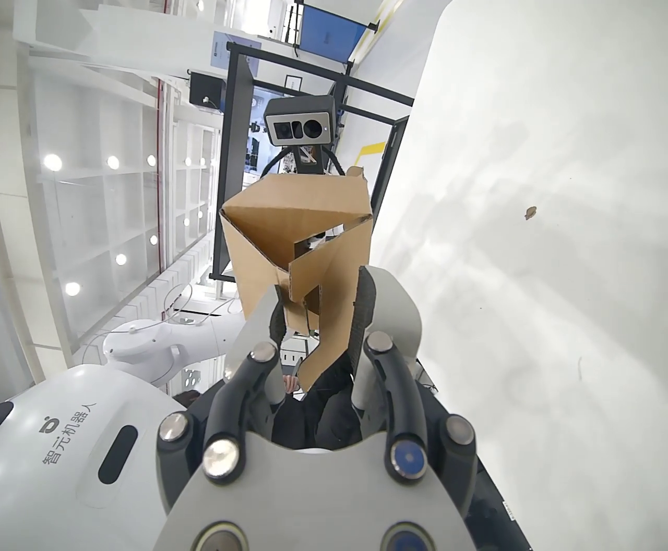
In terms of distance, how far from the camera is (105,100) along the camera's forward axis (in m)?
3.36

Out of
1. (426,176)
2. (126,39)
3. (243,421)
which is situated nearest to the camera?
(243,421)

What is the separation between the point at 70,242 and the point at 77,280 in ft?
1.84

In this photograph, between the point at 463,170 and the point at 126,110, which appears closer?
the point at 463,170

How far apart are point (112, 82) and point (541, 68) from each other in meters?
5.22

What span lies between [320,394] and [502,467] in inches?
32.74

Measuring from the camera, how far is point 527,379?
228 mm

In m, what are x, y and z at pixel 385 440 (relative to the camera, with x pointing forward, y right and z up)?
(0.062, 0.015, -0.040)

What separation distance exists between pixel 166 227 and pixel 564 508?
5962mm

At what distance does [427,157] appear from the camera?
1.527 feet

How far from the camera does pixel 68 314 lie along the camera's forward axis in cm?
339.2

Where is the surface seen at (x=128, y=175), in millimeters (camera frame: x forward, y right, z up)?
(4142, -3328, 1761)

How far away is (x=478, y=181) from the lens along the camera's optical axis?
0.33 metres

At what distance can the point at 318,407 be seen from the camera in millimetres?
985

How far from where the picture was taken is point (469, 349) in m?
0.30

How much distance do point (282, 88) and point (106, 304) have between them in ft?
15.53

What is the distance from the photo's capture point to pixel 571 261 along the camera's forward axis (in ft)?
0.68

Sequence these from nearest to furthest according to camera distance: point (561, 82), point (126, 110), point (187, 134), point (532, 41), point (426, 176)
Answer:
point (561, 82) < point (532, 41) < point (426, 176) < point (126, 110) < point (187, 134)

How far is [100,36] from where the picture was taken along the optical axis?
2684mm

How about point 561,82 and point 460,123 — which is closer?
point 561,82

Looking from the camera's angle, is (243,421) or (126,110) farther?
(126,110)

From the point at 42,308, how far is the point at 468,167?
14.512 feet

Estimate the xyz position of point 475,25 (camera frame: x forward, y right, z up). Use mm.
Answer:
(358, 245, 411)
